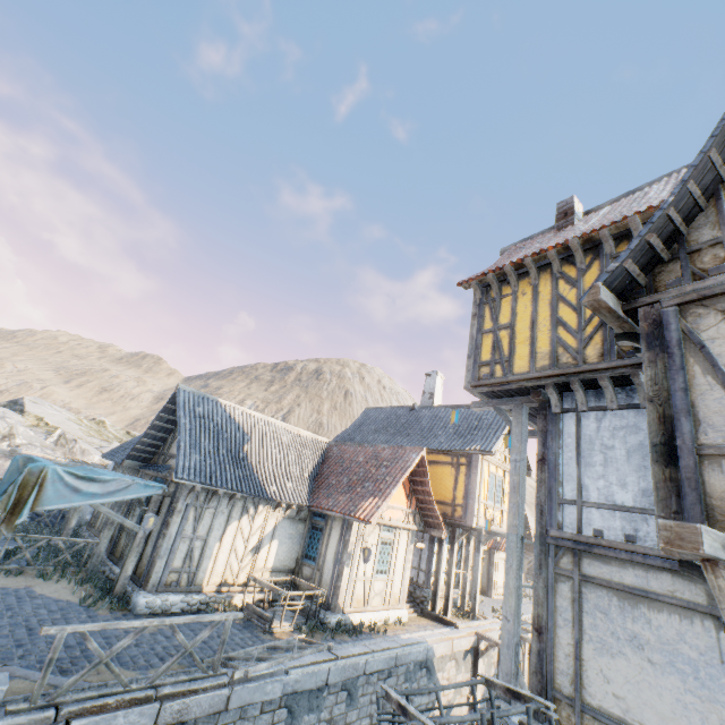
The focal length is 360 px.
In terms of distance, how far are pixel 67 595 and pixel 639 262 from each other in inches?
580

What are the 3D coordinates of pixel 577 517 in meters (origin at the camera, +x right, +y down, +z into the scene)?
(3.91, 2.82, 6.61)

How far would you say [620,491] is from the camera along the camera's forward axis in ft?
20.6

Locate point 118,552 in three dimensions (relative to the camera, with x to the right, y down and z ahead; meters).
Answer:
(-8.16, 6.34, 12.12)

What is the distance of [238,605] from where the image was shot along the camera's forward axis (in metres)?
11.5

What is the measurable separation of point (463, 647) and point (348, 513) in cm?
702

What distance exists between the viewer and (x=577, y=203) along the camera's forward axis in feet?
34.8

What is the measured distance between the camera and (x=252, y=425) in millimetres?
14625

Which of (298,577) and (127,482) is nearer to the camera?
(127,482)

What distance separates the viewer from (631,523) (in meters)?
6.00

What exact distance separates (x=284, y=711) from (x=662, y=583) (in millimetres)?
8031

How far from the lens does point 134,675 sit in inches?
268

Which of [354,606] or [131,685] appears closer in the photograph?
[131,685]

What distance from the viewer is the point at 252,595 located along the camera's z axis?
11961mm

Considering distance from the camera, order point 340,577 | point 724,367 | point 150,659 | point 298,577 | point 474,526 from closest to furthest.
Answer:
point 724,367 → point 150,659 → point 340,577 → point 298,577 → point 474,526

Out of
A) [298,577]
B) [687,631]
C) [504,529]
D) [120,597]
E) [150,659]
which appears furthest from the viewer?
[504,529]

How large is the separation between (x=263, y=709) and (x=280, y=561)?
560cm

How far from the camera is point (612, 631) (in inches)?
224

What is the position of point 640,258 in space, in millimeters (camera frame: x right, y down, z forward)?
(3752, -1398, 4891)

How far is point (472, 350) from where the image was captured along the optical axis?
9367 millimetres

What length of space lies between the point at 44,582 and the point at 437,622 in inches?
544

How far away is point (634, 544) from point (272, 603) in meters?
11.3

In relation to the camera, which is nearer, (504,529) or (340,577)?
(340,577)
